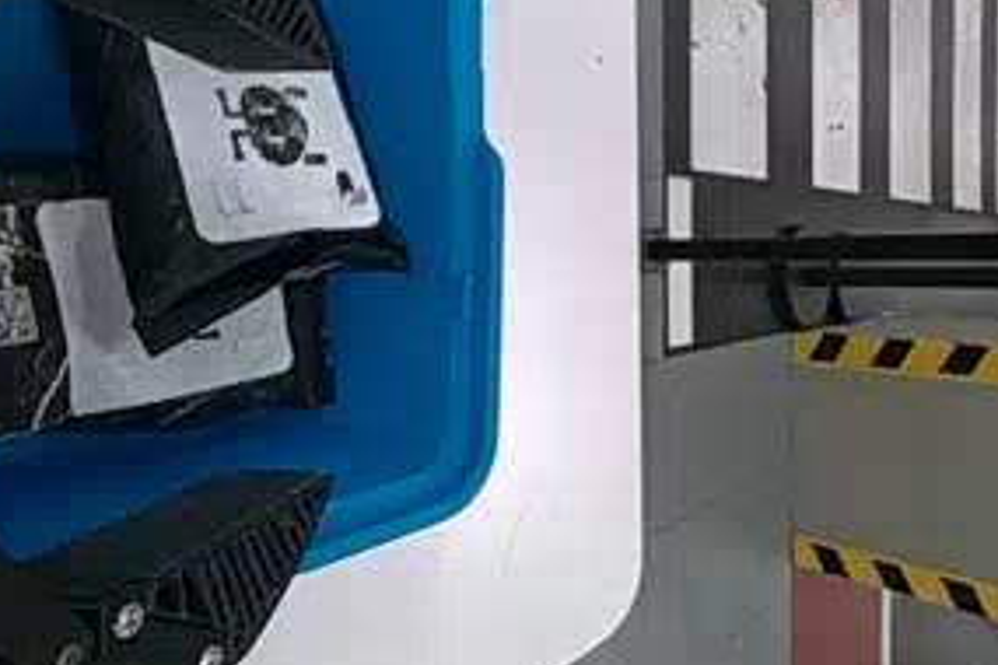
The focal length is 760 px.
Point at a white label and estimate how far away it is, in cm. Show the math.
Location: (274, 176)
Edge pixels: (180, 156), (346, 112)
Span in pixels = sqrt((346 - 180)**2 + (156 - 112)**2) = 172 px
True span ~ 5.1 cm
Depth = focal length * true span / span in pixels = 760 * 5.1 / 172 = 22.5 cm
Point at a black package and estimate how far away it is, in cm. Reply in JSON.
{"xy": [29, 351], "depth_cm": 17.9}
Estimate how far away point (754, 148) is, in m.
2.13
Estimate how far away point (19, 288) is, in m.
0.18
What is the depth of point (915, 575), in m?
2.08
